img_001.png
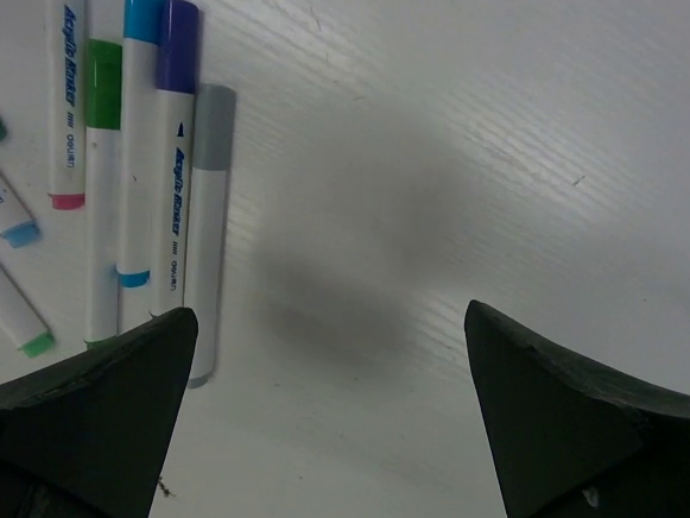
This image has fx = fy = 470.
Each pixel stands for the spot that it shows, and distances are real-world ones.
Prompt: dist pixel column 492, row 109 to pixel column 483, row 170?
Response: 2.2 cm

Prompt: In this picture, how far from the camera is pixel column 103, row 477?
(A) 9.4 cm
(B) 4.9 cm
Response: A

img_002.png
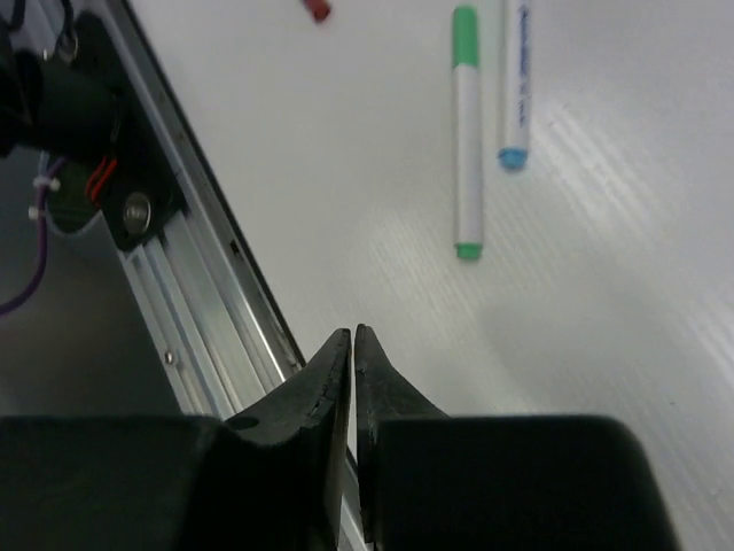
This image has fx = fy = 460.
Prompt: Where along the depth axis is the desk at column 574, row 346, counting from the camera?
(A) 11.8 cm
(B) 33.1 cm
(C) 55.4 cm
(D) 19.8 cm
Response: D

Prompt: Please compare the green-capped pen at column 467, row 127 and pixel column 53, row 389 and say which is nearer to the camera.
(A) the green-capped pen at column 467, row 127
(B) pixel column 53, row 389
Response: A

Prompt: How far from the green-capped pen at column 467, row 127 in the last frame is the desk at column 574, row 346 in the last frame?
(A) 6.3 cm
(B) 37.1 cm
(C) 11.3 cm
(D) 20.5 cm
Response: C

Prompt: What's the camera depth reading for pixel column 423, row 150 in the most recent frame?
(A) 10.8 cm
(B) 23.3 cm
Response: B

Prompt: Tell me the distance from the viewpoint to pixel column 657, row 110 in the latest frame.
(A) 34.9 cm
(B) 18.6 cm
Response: B

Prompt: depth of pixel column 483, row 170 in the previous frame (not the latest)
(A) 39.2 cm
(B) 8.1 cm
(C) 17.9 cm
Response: C

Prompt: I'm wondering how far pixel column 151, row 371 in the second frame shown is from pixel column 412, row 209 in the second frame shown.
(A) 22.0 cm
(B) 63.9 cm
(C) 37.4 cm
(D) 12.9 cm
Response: A

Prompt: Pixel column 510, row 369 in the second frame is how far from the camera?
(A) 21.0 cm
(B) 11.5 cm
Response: A

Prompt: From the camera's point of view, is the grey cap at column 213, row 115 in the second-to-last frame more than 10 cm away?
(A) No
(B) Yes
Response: B

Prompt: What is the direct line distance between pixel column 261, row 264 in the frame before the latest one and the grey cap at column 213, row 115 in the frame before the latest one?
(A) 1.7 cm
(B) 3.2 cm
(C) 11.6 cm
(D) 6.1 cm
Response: D

